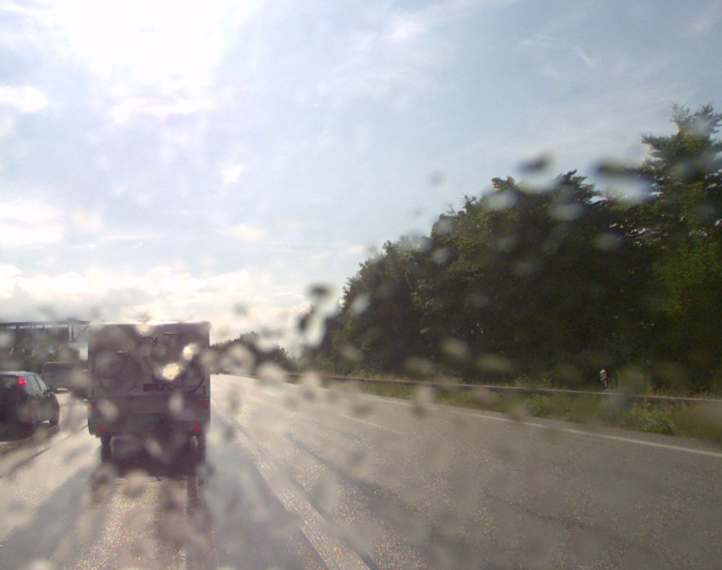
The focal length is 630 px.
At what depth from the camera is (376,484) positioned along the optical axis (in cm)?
793

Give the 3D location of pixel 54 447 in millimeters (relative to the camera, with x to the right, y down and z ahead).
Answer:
(-5756, 3011, 10695)

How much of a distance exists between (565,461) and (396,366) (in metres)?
31.8

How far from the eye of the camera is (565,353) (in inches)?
972

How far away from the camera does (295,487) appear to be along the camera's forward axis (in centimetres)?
761

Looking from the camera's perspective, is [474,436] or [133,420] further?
[474,436]

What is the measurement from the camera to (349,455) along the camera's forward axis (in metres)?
10.5

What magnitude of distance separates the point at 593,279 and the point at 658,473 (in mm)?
17791

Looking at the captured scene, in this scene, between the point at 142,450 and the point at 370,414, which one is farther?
the point at 370,414

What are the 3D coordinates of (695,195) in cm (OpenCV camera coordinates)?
(931, -240, 2267)

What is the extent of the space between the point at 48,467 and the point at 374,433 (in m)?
7.57

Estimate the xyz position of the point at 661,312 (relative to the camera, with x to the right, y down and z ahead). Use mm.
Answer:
(8113, 953, 21217)

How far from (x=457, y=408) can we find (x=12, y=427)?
15.3m

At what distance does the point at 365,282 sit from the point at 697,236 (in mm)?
24705

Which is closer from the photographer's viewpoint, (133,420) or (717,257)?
(133,420)

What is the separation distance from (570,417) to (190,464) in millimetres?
11888

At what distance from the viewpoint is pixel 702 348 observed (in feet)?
66.5

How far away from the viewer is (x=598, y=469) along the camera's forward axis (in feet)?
31.9

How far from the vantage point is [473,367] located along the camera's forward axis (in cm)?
3163

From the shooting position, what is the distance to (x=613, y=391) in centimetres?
1897

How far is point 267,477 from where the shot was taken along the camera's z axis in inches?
322

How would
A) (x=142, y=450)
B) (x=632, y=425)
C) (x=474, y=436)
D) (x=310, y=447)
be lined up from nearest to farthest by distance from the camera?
(x=142, y=450), (x=310, y=447), (x=474, y=436), (x=632, y=425)

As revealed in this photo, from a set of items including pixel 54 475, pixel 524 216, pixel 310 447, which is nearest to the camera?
pixel 54 475
